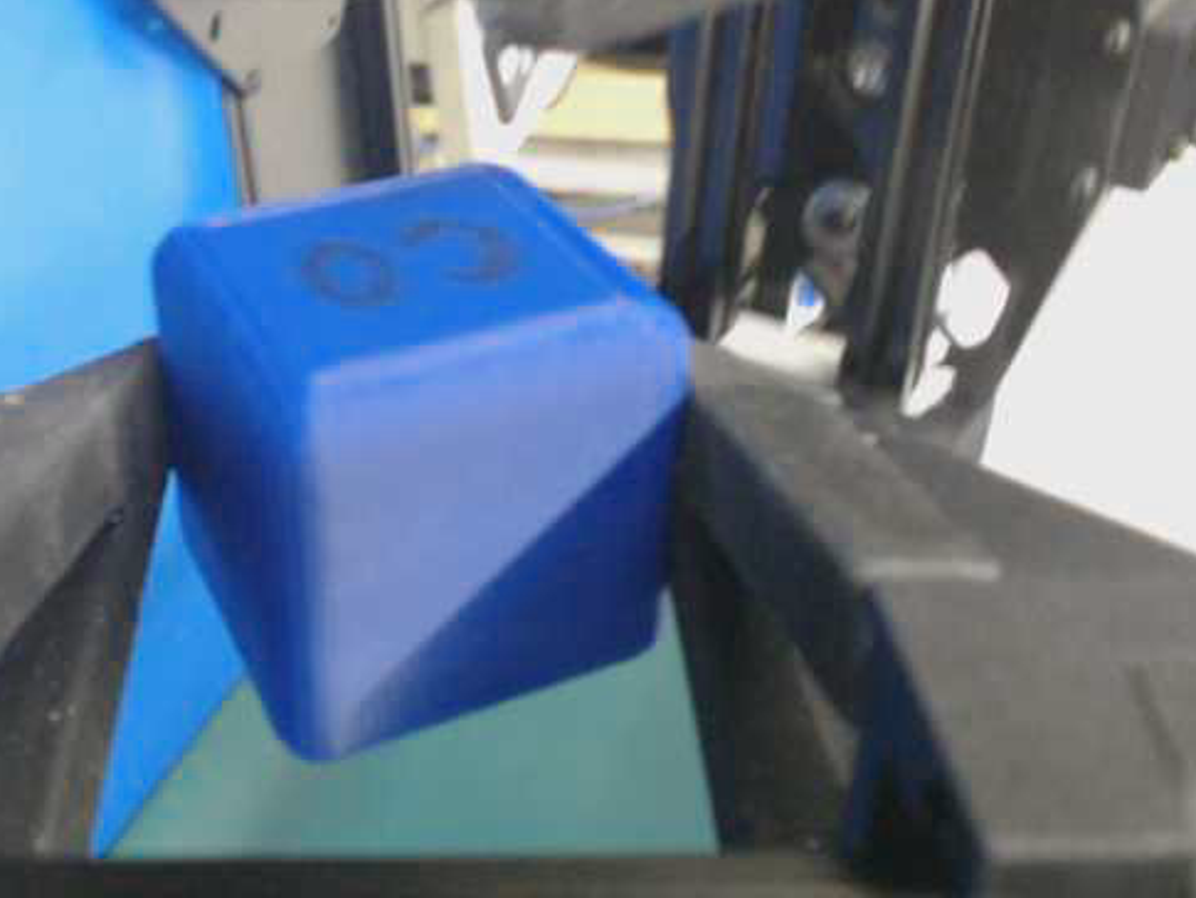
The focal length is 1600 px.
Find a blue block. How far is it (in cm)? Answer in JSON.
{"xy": [427, 393], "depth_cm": 13.2}
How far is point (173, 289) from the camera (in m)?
0.150
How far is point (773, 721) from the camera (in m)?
0.125
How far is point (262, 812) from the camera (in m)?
0.628
